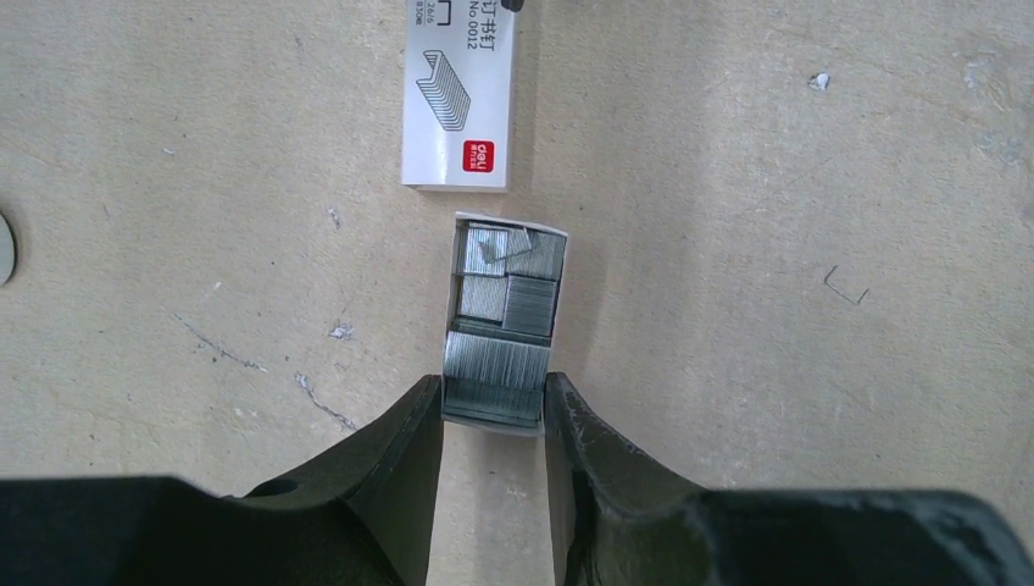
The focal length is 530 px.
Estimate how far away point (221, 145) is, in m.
0.166
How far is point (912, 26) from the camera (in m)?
0.151
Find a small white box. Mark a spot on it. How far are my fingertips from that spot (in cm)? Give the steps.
Where the fingertips would meet: pixel (497, 386), depth: about 14.8 cm
Small white box: pixel (461, 36), depth: about 14.3 cm
Forward = object depth - fingertip depth = 14.3 - 14.8 = -0.5 cm
Right of the fingertips: about -1.0 cm
Down from the fingertips: about -9.6 cm
Total distance = sqrt(forward^2 + right^2 + down^2) = sqrt((-0.5)^2 + (-1.0)^2 + (-9.6)^2) = 9.7 cm
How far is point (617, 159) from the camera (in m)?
0.159
